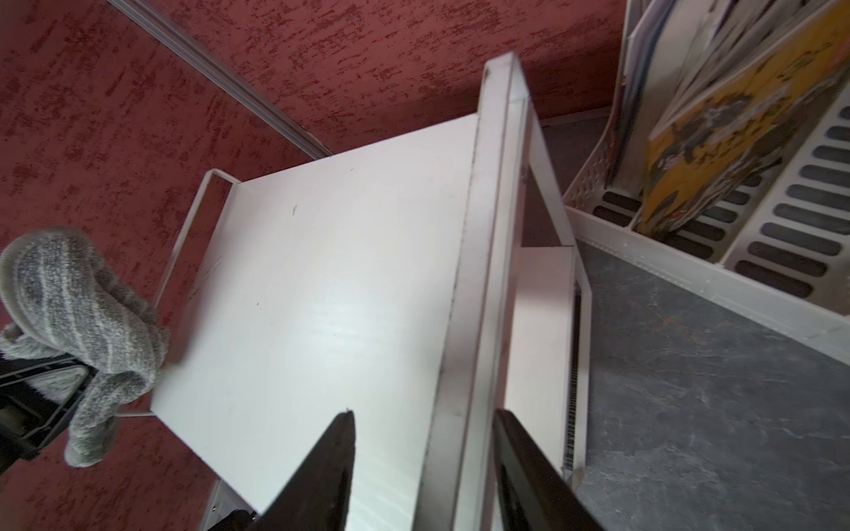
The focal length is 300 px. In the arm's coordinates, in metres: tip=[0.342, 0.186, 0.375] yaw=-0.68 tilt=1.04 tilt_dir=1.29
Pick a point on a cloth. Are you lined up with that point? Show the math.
Cloth: at (75, 310)
Spot straight below the gripper: (541, 423)
Error right in the image: about -0.226 m
Error up in the image: about 0.057 m
Image right, in the arm's axes = (cos(yaw), sin(yaw)) = (cos(-0.68), sin(-0.68)) = (0.778, -0.629)
Image up, in the arm's axes = (-sin(yaw), cos(yaw)) = (0.629, 0.778)
Move = error right * image right + error up * image up = -0.226 * (0.778, -0.629) + 0.057 * (0.629, 0.778) = (-0.140, 0.186) m
New position = tip + move = (0.342, 0.186) + (-0.140, 0.186) = (0.202, 0.372) m
Distance to move = sqrt((-0.140)^2 + 0.186^2) = 0.233 m
Lined up (within 0.02 m)? 0.233 >= 0.02, so no
